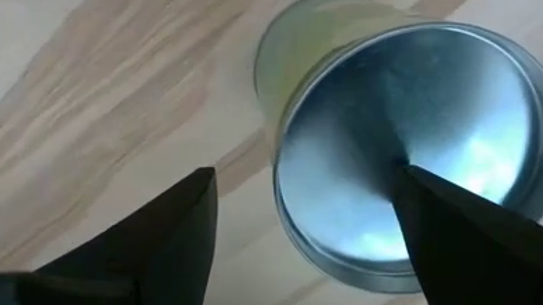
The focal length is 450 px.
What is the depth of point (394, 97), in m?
0.108
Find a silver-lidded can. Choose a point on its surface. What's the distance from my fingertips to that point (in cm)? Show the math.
Where the fingertips would meet: pixel (307, 186), depth ~ 11.0 cm
Silver-lidded can: pixel (413, 153), depth ~ 11.2 cm
Ahead = object depth - fingertip depth = 11.2 - 11.0 = 0.2 cm
Right of the fingertips ~ 2.7 cm
Down from the fingertips ~ -0.8 cm
Distance = sqrt(ahead**2 + right**2 + down**2) = sqrt(0.2**2 + 2.7**2 + (-0.8)**2) = 2.8 cm
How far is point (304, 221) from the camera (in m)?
0.116
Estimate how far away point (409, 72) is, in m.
0.107
